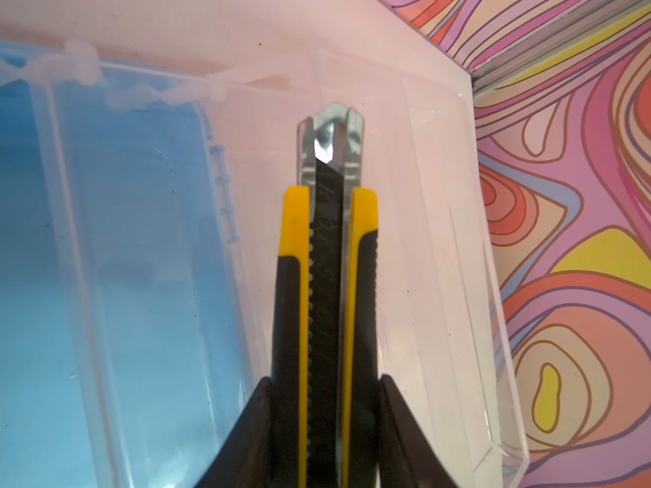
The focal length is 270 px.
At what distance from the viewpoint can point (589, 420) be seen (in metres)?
0.39

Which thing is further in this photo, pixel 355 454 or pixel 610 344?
pixel 610 344

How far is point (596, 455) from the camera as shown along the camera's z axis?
37.9cm

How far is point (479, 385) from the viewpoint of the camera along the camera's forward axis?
1.310ft

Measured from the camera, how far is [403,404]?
78 millimetres

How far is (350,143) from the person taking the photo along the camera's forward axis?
0.08 m

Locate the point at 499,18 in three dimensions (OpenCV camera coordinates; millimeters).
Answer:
(271, -329, 426)

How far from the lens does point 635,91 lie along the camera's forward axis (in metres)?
0.37

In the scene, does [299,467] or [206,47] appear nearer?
[299,467]

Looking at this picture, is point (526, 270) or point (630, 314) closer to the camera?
point (630, 314)

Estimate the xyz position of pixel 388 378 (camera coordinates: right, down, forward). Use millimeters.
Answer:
(20, 40, 87)

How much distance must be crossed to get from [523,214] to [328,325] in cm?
51.7

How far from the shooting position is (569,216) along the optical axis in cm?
42.1

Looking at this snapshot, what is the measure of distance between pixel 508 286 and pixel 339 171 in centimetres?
51.4

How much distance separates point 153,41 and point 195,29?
3.6cm

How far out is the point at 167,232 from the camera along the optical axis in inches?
7.29

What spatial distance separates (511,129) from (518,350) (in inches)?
14.24

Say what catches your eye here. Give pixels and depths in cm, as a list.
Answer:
- yellow-and-black utility knife [325, 271]: 8.3 cm
